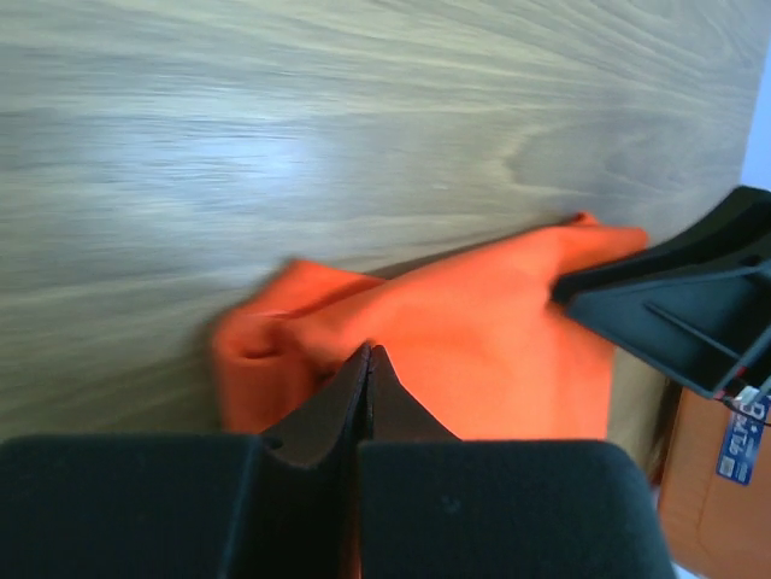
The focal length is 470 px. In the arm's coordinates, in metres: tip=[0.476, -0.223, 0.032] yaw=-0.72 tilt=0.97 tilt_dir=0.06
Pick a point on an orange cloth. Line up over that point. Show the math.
Orange cloth: pixel (472, 332)
Where the gripper would land: (341, 344)
Gap right in the picture ≈ 0.060 m
Gap up in the picture ≈ -0.008 m (measured parallel to the ground, though from here the point appears above the landing spot)
Picture right, in the arm's axes = (cos(yaw), sin(yaw)) = (cos(-0.72), sin(-0.72)) = (0.752, -0.659)
Picture up, in the arm's axes = (-sin(yaw), cos(yaw)) = (0.659, 0.752)
Move = gap right × picture right + gap up × picture up = 0.060 × (0.752, -0.659) + (-0.008) × (0.659, 0.752) = (0.040, -0.046) m
New position = tip + move = (0.476, -0.223) + (0.040, -0.046) = (0.516, -0.269) m
Length of the move = √(0.040² + (-0.046)²) = 0.061 m
Lined up to begin with (within 0.02 m)? 0.061 ≥ 0.02, so no
